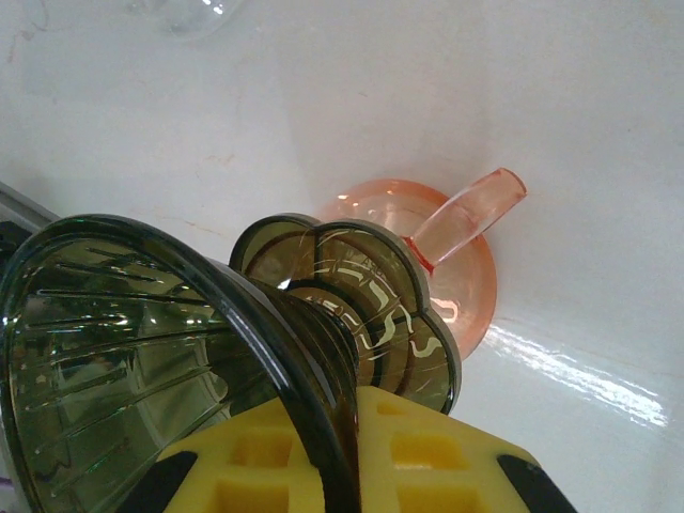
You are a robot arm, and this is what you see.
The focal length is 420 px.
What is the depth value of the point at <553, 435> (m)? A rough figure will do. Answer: 0.21 meters
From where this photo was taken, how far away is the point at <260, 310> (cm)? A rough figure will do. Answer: 6 centimeters
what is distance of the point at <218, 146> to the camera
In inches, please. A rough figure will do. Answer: 11 inches
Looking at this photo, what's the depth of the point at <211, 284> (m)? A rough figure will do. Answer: 0.06 meters
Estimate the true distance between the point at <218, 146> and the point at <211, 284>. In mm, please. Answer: 230 millimeters
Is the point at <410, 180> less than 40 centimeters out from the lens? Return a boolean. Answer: true
